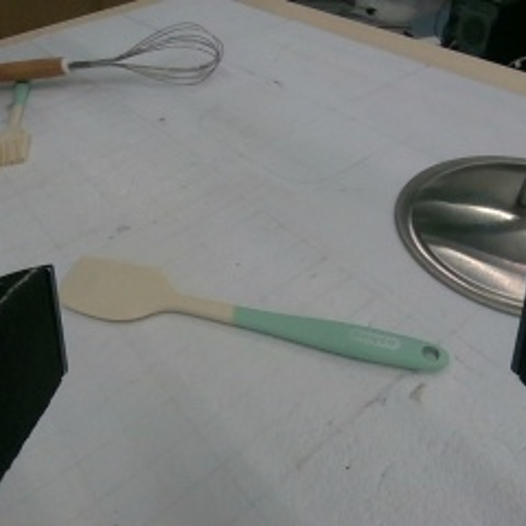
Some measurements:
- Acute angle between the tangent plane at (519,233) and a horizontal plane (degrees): 9
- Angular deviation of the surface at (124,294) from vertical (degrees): 89
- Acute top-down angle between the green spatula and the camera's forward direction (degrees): 75
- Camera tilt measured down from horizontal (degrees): 45
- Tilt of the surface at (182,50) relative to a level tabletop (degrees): 0
